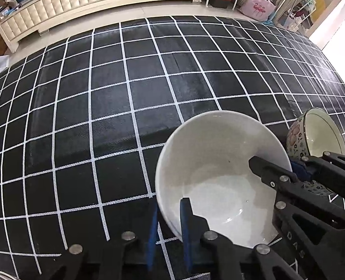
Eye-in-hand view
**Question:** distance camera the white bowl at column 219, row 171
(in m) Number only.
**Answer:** 0.159

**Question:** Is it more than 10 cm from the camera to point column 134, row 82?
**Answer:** Yes

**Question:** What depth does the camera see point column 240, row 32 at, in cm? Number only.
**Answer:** 28.4

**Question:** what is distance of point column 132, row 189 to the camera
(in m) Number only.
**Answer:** 0.155

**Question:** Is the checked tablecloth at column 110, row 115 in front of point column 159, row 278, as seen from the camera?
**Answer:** No

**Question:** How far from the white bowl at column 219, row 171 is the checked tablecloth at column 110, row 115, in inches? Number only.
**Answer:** 5.2

